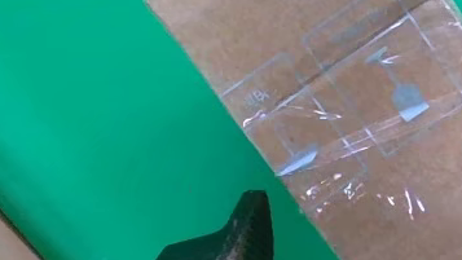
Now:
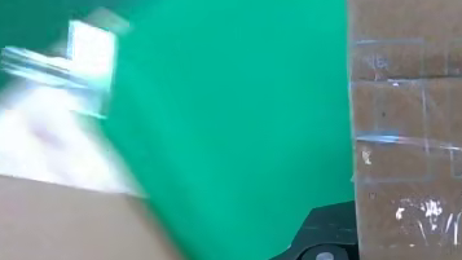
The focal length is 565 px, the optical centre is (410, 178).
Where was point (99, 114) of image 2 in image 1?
out of view
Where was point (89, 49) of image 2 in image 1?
out of view
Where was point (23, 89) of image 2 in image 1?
out of view
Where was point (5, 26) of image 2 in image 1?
out of view
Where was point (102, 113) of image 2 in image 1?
out of view
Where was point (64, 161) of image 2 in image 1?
out of view
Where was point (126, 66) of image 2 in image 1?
out of view
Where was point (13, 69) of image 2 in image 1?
out of view
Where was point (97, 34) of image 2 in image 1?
out of view
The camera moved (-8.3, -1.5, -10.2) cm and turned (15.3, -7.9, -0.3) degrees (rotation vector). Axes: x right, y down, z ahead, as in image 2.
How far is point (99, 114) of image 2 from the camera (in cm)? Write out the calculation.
In image 1: out of view, so can't triangulate
Estimated depth ≈ 47.6 cm
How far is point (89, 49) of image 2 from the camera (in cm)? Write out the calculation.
In image 1: out of view, so can't triangulate
Estimated depth ≈ 47.9 cm
